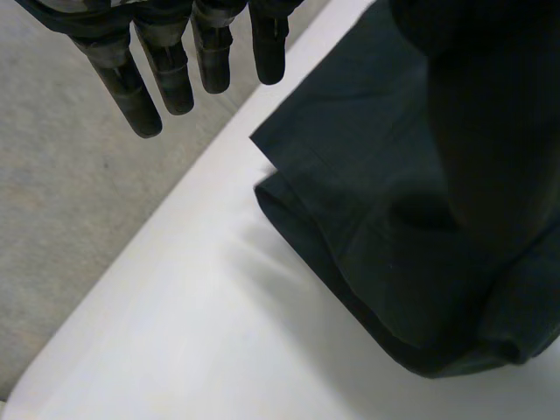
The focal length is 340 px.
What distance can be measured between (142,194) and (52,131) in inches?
5.80

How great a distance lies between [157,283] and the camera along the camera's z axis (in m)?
0.39

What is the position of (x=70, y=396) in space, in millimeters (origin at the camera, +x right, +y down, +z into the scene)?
(-224, 196, 363)

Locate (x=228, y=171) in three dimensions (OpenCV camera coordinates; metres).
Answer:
(-0.071, -0.057, 0.467)

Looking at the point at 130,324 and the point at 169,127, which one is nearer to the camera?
the point at 130,324

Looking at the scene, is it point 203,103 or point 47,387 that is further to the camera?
point 203,103

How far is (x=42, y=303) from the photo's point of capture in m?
0.50

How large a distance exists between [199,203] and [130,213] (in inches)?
5.94

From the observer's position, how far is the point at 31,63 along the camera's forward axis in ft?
1.46

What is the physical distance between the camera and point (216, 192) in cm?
45.0

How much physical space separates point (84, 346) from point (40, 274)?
153 mm

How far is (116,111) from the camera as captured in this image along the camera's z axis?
0.50 m

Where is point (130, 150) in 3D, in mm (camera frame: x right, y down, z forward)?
(-230, -95, 525)

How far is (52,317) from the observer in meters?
0.51

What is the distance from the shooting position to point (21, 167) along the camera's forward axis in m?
0.46

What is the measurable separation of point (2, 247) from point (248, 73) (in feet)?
1.49

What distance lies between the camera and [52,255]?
0.50 metres

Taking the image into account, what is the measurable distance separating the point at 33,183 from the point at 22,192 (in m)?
0.02

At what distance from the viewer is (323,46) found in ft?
1.73

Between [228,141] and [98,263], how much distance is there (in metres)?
0.28
